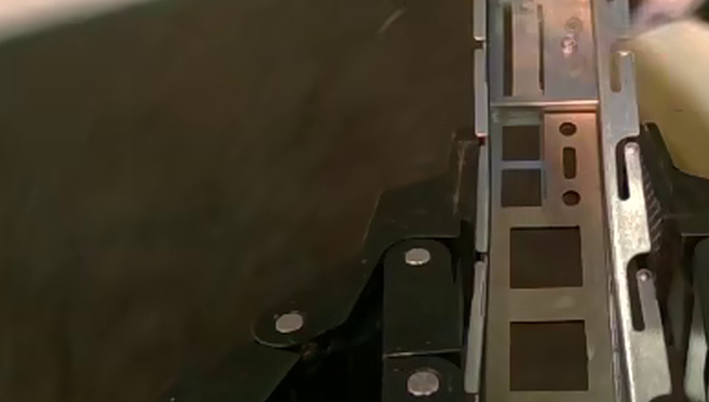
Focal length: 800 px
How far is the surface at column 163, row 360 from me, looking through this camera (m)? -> 0.295
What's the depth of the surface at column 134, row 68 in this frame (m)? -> 0.351
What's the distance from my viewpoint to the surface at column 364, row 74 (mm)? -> 375
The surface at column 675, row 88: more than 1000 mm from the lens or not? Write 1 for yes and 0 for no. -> 0
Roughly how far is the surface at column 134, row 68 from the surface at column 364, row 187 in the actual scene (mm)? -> 107
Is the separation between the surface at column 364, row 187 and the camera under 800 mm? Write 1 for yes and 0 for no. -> 1
